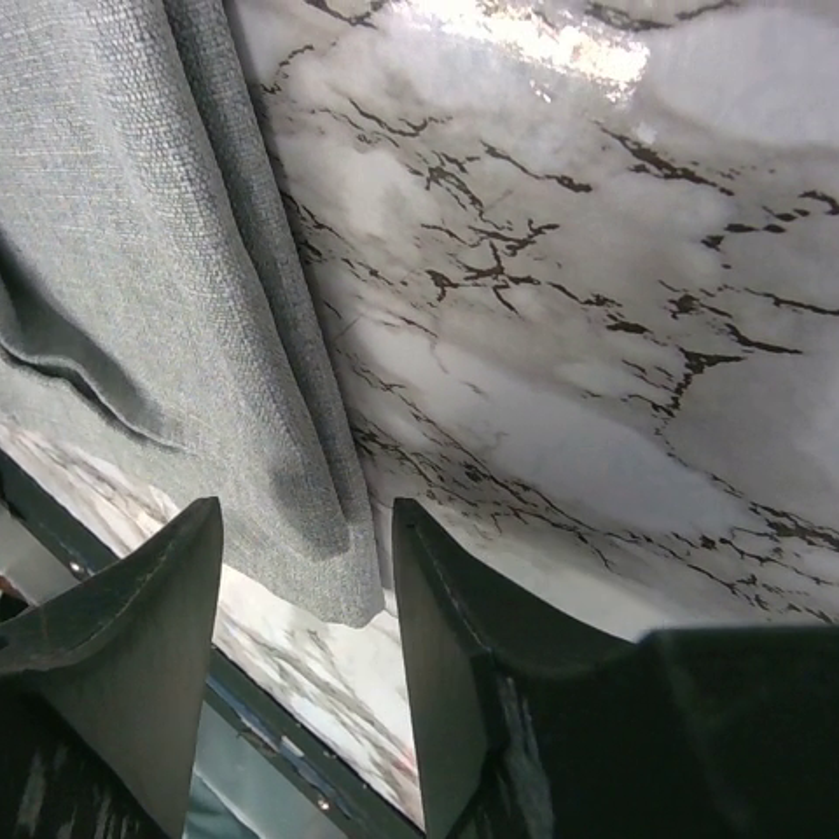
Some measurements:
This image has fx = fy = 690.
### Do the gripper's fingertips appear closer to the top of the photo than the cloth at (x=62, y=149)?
no

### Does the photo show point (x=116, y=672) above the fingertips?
no

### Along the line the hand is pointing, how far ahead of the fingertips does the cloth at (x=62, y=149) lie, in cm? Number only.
7.1

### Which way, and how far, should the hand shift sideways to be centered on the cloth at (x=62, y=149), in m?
left 0.057

